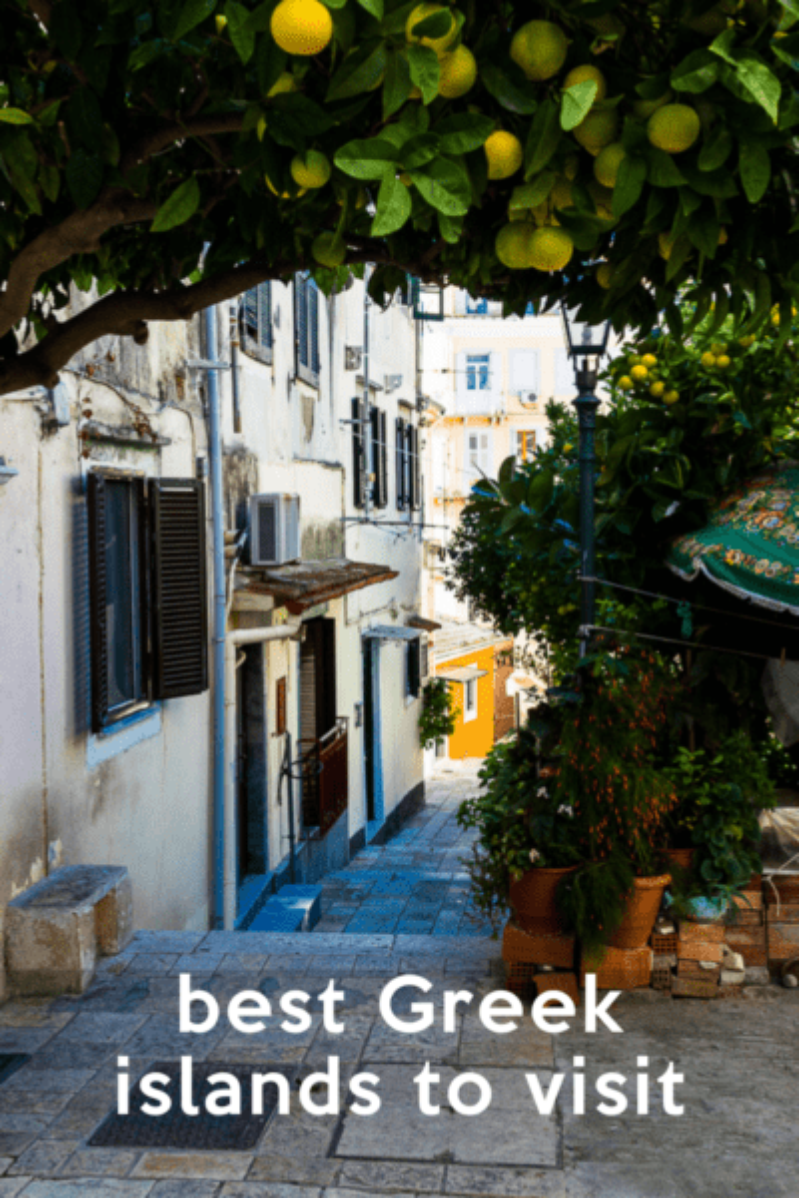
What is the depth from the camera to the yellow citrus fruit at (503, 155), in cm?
226.4
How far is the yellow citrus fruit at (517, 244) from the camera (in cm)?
239.3
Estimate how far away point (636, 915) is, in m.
5.723
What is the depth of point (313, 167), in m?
2.320
